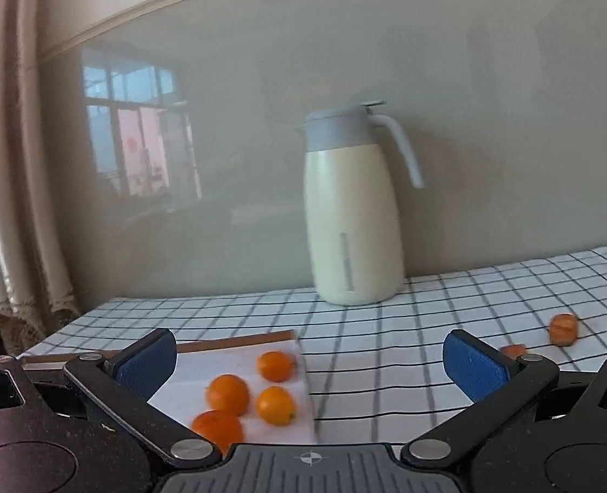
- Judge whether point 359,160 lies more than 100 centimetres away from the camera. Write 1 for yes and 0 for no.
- 0
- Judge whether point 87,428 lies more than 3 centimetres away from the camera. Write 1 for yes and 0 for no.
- 1
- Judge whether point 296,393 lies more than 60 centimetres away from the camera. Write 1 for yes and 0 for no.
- 0
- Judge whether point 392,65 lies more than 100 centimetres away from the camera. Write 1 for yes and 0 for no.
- 0
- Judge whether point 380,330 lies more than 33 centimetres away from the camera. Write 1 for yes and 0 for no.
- 1
